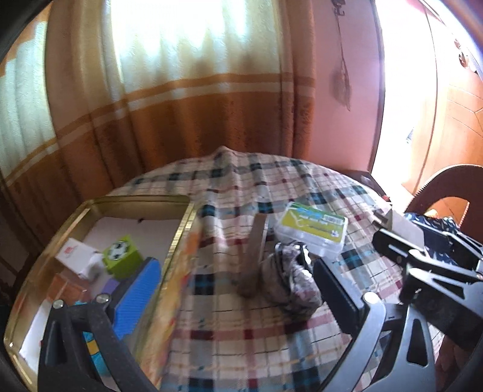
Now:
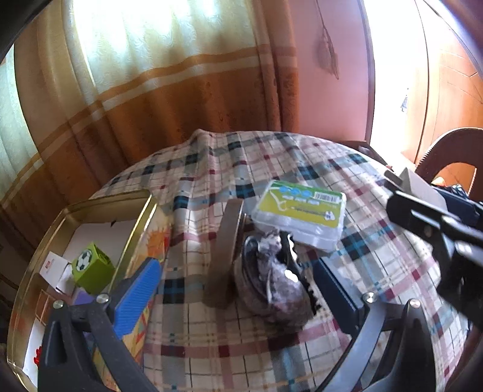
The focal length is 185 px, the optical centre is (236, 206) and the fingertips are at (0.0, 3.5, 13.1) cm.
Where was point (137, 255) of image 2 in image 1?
[180, 251]
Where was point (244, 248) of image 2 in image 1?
[274, 251]
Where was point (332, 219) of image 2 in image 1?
[337, 236]
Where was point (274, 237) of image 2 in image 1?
[294, 245]
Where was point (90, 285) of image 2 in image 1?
[120, 274]
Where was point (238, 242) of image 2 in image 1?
[265, 248]
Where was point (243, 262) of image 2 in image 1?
[273, 262]
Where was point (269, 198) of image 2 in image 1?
[289, 216]
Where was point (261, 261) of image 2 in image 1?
[285, 262]
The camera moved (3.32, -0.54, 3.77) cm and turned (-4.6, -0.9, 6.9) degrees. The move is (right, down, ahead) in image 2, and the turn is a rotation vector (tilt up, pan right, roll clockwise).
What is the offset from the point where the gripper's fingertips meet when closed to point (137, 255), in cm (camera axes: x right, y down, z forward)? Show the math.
Same point in image 1: (180, 251)
Lens distortion: too large to triangulate
Estimated depth ≈ 12.4 cm
Right of the camera ≈ -7.6 cm
Down from the camera ≈ 3.8 cm
From the fingertips = (right, down, depth) - fingertips = (-7.6, 3.8, 12.4) - (0.0, 3.5, 13.1) = (-7.6, 0.3, -0.7) cm
Between the fingers? no
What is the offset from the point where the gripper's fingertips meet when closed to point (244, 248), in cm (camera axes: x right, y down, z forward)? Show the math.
Same point in image 1: (274, 251)
Lens distortion: small
With the camera's turn undone = (274, 251) rotated by (4.6, 0.9, -6.9) degrees = (281, 231)
Shift in x = 281 - 244 = 37 px
Pixels from centre = 281 - 236 = 45 px
Depth = (focal length * move right - pixels from centre * move ahead) / shift = (185 * 3.32 - 45 * 3.77) / 37 = (614.2 - 169.65) / 37 = 444.55 / 37 = 12.0 cm
Right of the camera = (x - centre x) * depth / focal length = (244 - 236) * 12.0 / 185 = 0.5 cm
Down from the camera = (y - centre y) * depth / focal length = (248 - 206) * 12.0 / 185 = 2.7 cm
From the fingertips = (right, down, depth) - fingertips = (0.5, 2.7, 12.0) - (0.0, 3.5, 13.1) = (0.5, -0.8, -1.1) cm
Between the fingers? yes
